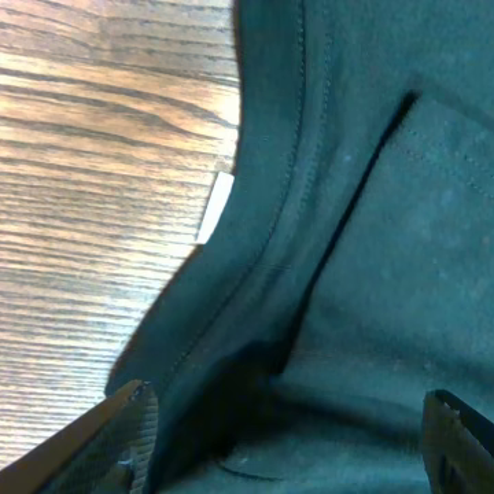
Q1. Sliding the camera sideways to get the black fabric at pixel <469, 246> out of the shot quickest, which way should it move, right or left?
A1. left

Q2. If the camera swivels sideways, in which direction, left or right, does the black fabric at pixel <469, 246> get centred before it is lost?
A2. right

